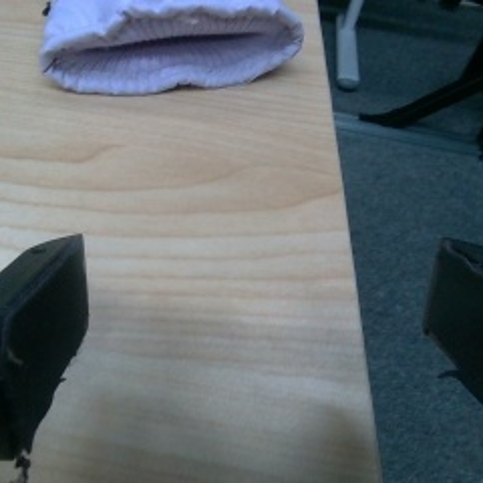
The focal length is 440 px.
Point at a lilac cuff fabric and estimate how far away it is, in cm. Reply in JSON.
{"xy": [129, 47], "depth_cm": 18.9}
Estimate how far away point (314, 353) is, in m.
0.125
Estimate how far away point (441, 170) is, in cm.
117.9
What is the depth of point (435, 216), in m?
1.066
